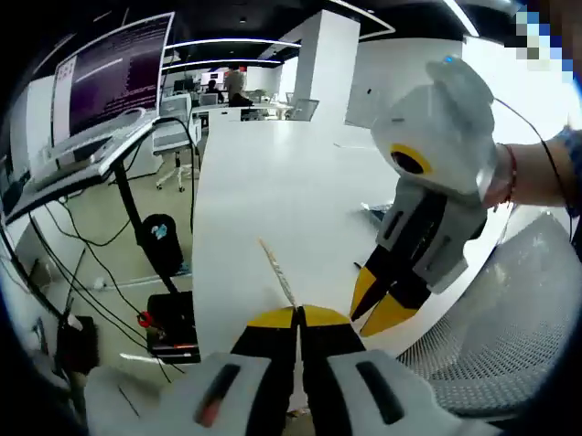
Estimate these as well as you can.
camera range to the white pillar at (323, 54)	7.0 ft
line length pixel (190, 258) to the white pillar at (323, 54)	10.4 ft
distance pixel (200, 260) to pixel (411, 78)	11.6 ft
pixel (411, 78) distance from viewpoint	6.6 ft
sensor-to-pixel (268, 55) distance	13.8 ft
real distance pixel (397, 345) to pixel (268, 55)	21.3 ft
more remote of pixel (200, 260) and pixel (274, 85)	pixel (274, 85)
